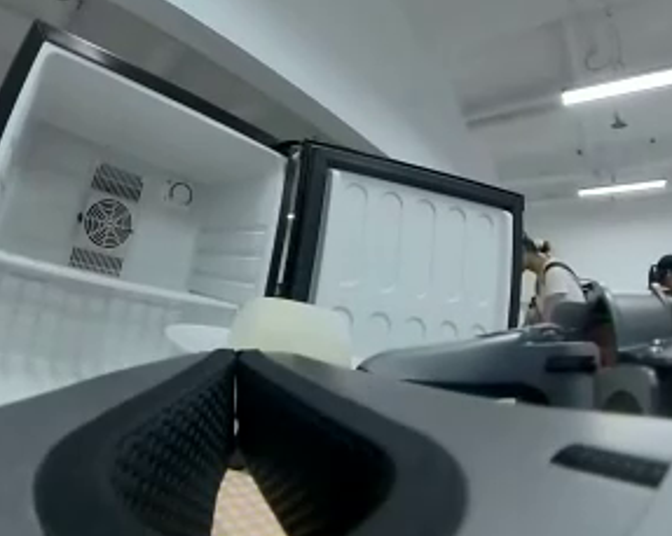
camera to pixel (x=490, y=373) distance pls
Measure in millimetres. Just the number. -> 168
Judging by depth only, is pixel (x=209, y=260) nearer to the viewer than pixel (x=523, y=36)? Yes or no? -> Yes.
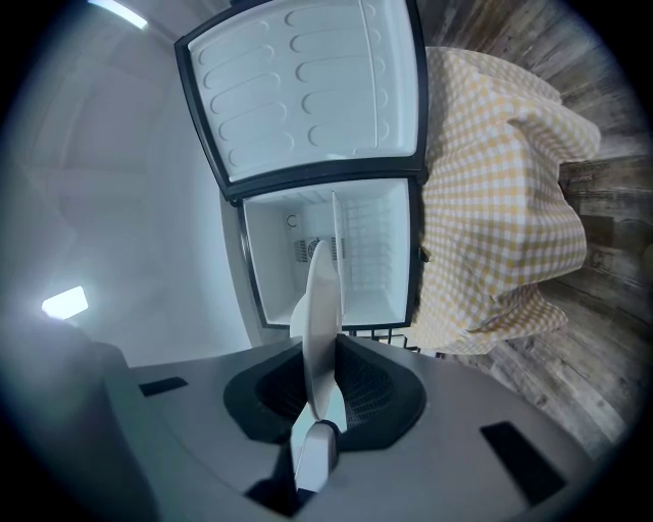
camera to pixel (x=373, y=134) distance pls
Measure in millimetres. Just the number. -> 228
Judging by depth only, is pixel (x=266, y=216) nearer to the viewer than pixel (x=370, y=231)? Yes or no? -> Yes.
